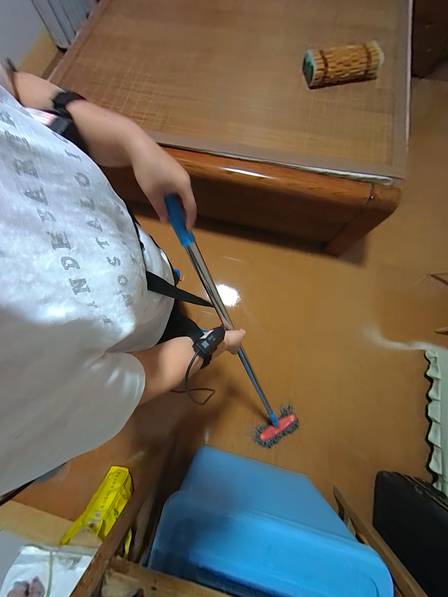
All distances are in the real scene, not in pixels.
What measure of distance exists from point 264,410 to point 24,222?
3.847 feet

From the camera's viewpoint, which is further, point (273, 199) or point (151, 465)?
point (151, 465)

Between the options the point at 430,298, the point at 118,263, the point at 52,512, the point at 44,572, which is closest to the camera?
the point at 118,263

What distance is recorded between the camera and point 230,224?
3.862ft

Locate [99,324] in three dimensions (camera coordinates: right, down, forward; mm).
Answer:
(-113, 23, 175)

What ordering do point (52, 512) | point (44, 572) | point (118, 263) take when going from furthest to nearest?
point (52, 512) → point (44, 572) → point (118, 263)

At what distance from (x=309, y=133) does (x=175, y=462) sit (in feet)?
5.802

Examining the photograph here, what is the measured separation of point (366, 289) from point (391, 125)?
103.3 centimetres

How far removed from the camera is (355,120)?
0.932 metres

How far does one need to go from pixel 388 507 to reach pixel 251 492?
27.00 inches

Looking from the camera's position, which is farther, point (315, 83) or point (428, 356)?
point (428, 356)

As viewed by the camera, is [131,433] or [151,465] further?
[131,433]

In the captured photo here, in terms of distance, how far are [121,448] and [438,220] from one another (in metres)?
2.431

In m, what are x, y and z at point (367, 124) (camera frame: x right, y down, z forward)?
(0.687, -0.831, 0.922)

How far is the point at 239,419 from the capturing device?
1062 mm

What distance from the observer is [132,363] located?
0.263 meters

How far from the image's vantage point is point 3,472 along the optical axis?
12.6cm

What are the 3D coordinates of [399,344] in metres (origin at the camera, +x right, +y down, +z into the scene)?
(1.326, 0.351, 1.455)

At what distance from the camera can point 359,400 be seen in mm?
1226

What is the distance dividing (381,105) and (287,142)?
493 mm

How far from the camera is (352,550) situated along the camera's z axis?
58.2 cm

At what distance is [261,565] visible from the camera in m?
0.568

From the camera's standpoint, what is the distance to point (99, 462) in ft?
3.822
